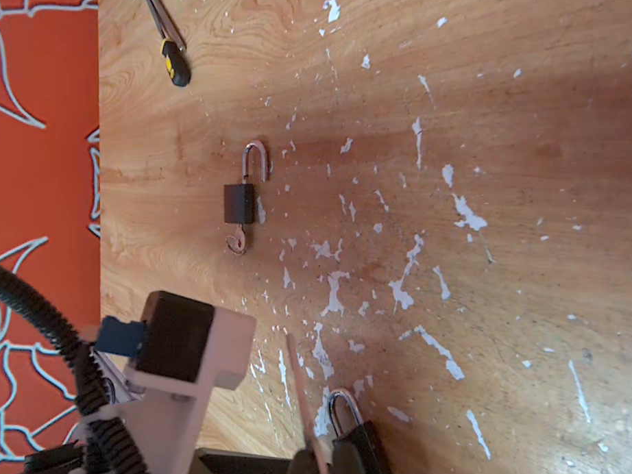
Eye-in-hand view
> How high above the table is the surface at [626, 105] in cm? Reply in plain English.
Its height is 0.0 cm.
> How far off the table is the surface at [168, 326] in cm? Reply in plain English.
It's 10.9 cm up.
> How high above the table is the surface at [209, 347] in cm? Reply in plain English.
It's 9.4 cm up.
